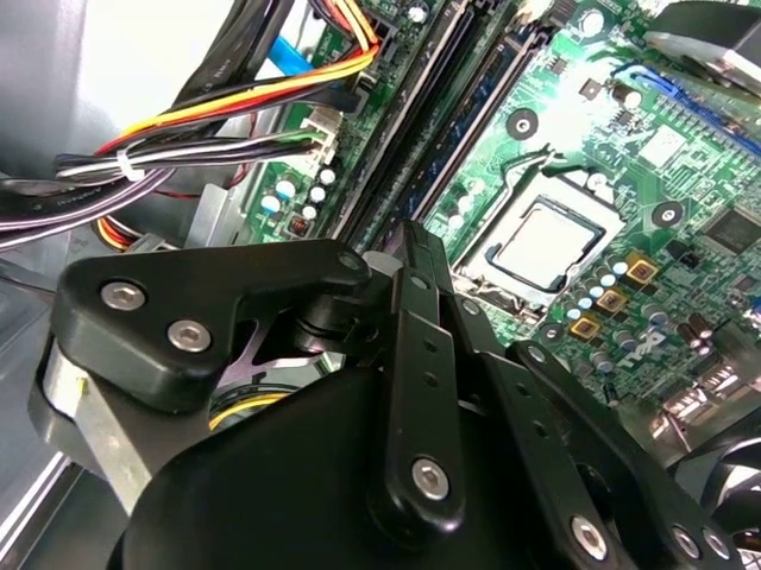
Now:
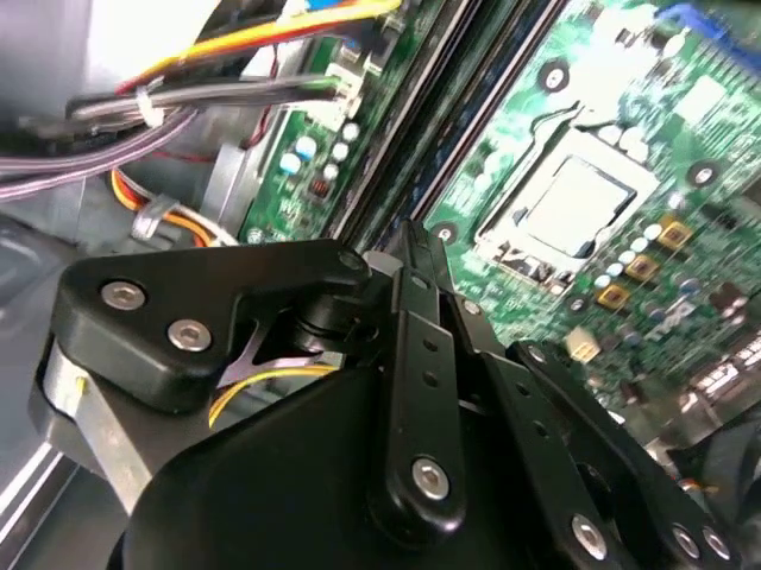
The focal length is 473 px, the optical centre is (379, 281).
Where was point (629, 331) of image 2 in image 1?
[602, 360]
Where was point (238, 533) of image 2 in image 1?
on the gripper
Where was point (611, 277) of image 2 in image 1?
[582, 310]
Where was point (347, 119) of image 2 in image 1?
[324, 165]
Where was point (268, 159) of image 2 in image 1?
[250, 197]
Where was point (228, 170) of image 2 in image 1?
[212, 207]
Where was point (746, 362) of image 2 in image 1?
[716, 388]
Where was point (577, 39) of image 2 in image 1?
[543, 90]
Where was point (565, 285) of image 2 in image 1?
[538, 317]
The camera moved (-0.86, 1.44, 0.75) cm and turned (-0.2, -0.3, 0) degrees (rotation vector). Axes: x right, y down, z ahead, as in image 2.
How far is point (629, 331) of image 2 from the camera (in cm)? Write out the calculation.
Same point in image 1: (602, 360)
Lens distortion: small
Without the rotation = (602, 360) rotated by (0.2, 0.3, 0) degrees = (605, 358)
Disparity in y = 358 − 331 = 27 px
Pixels from centre = 358 − 281 = 77 px
Depth = (focal length × move down − pixels from centre × move ahead) ÷ disparity = (473 × 1.44 − 77 × 0.75) ÷ 27 = (681.12 − 57.75) ÷ 27 = 623.37 ÷ 27 = 23.1 cm
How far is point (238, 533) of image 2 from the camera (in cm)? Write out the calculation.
Same point in image 1: it moves with the camera, so can't triangulate
Estimated depth ≈ 5.3 cm
